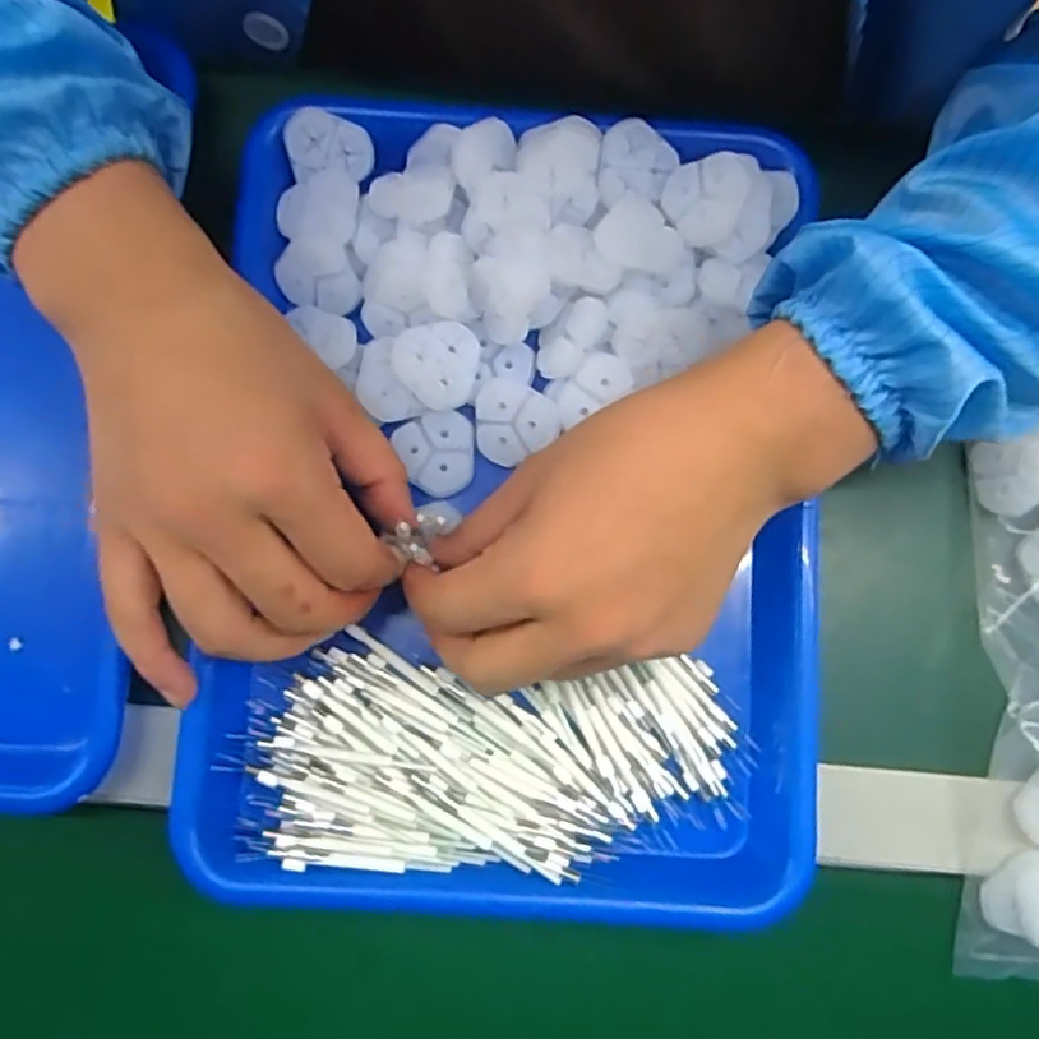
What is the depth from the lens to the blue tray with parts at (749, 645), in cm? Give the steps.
Opposite edges: (484, 107), (484, 918)
Actual size parallel to the image plane ≈ 33.4 cm
Size in pixels = 918 - 107 = 811 px
Focal length ≈ 810 px
Distance from the camera = focal length × actual size / size in pixels = 810 × 33.4 / 811 = 33.4 cm
